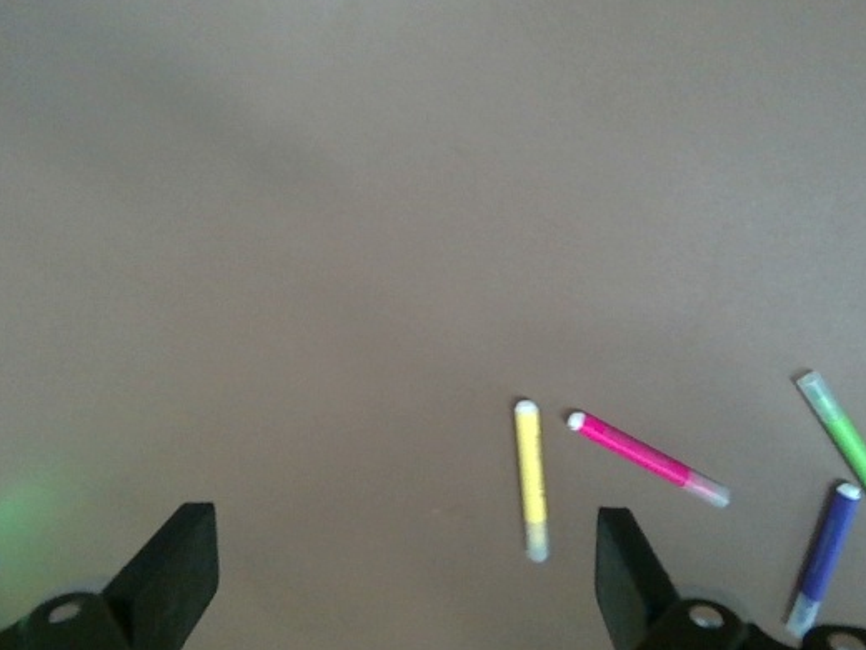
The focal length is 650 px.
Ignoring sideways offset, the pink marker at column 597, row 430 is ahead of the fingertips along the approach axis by 30 cm.
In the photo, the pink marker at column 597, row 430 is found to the right of the gripper.
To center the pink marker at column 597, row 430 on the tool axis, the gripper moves 12 cm to the right and 6 cm down.
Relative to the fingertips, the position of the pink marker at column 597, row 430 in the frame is higher.
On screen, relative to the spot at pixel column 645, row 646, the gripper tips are higher.
